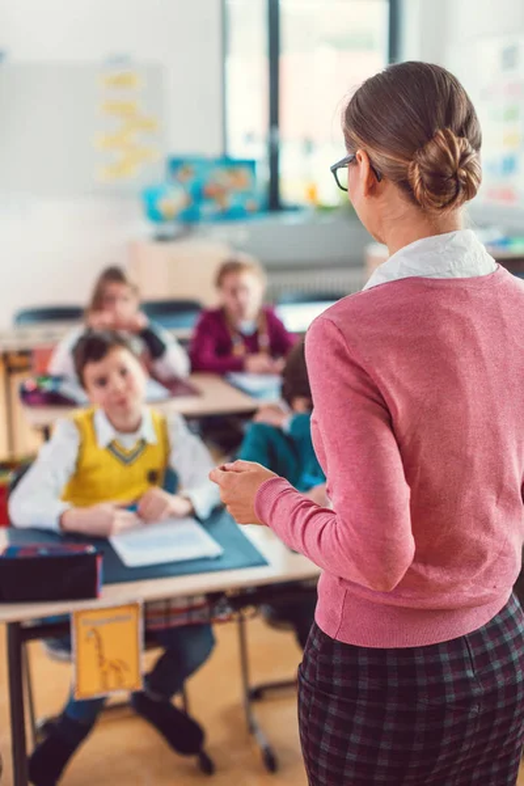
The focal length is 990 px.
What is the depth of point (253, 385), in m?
3.836
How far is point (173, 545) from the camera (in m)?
2.121
